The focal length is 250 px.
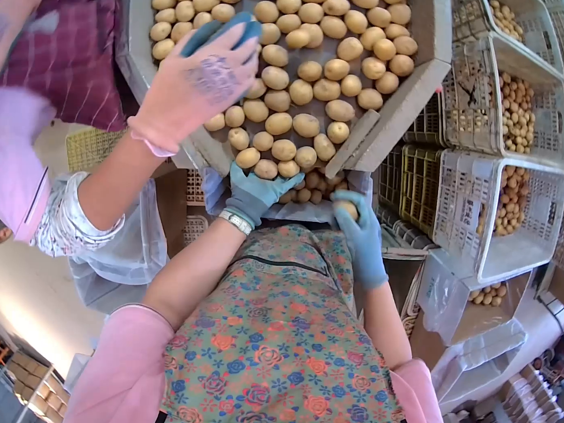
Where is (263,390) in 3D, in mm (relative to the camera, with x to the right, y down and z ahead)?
(-17, 173, 199)

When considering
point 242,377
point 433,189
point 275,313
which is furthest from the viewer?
point 433,189

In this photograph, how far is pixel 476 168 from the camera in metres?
0.54

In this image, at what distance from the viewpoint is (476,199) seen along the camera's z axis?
56.1 cm

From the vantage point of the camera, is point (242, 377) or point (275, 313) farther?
point (275, 313)

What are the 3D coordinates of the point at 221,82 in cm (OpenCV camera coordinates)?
(-5.3, -11.6, 20.0)

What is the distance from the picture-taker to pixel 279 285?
40.5 centimetres

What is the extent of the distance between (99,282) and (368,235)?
1156 mm

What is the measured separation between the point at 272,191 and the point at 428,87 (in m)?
0.36

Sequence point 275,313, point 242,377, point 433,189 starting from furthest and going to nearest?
point 433,189 > point 275,313 > point 242,377

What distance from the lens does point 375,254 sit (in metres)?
0.41

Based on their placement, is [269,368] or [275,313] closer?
[269,368]

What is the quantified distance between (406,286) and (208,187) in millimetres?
758

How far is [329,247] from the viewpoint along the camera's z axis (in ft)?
2.23

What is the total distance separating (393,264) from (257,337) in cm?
82.7

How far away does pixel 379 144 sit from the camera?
40.4 cm

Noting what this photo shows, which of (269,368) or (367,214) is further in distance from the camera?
(367,214)

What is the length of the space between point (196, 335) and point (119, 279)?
71.7 centimetres

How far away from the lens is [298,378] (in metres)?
0.22

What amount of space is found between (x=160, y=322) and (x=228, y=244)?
0.19 meters

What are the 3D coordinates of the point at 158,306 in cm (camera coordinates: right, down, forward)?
(-18.9, 14.5, 33.5)

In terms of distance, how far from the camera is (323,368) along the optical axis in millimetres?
241

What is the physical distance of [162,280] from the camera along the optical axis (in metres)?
0.36
